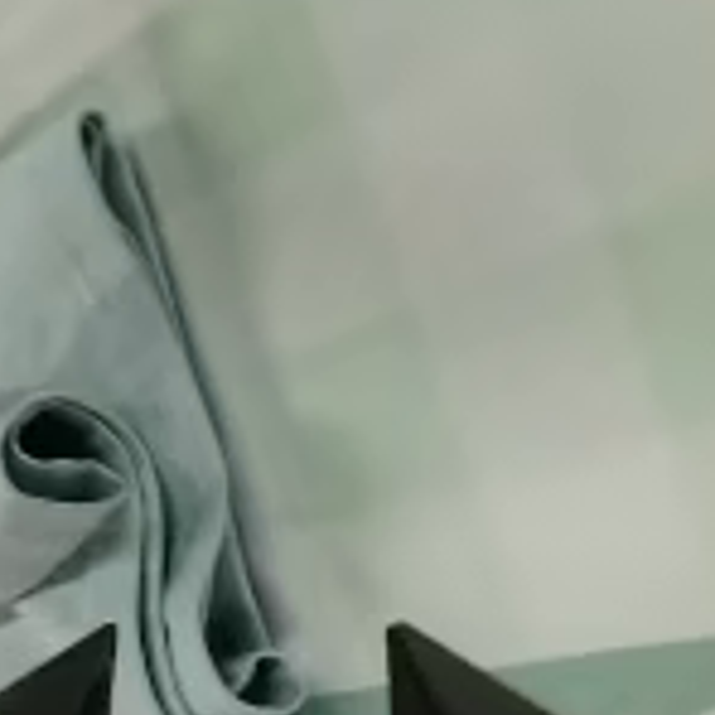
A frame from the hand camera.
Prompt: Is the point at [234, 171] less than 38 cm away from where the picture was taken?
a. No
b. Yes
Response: b

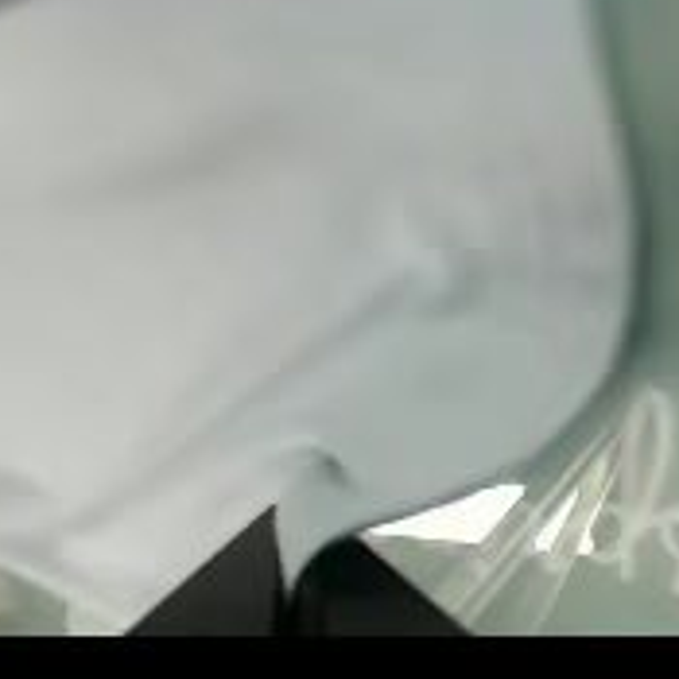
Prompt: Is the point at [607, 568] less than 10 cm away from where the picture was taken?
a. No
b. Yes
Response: a

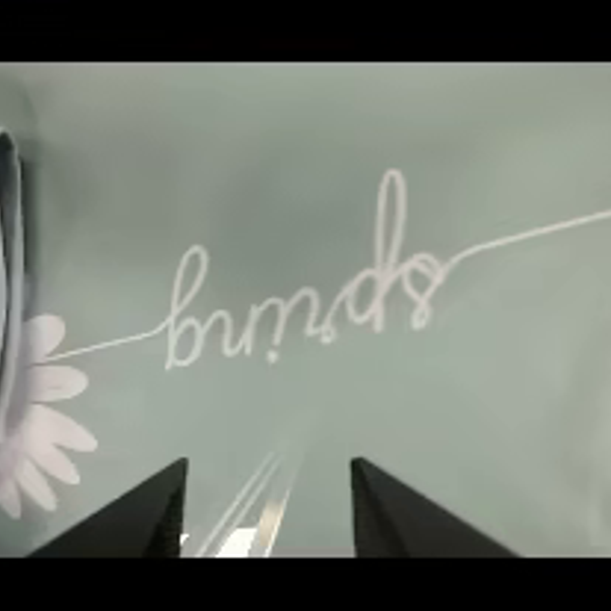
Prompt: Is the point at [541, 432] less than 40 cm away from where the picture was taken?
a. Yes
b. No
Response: a

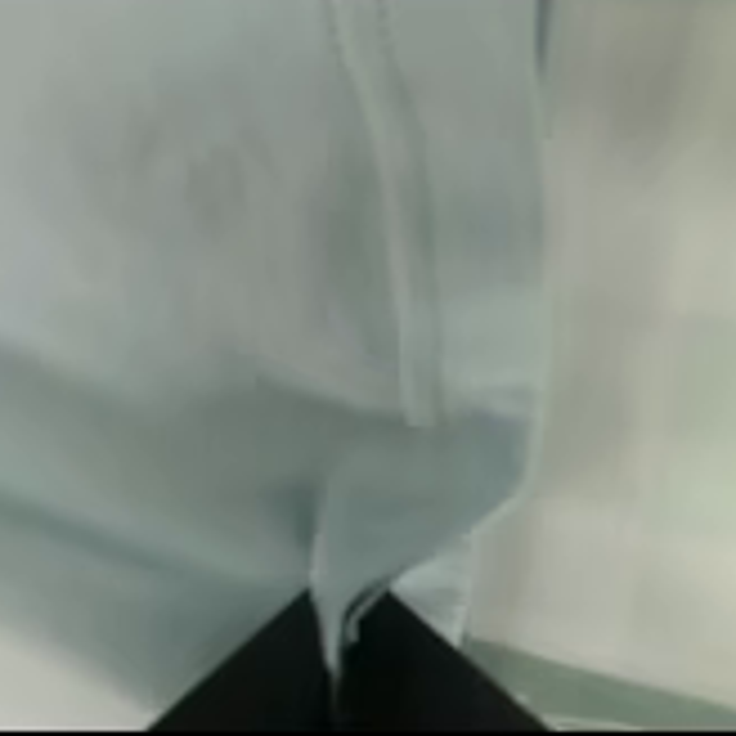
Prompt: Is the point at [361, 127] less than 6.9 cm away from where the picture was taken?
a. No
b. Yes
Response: a

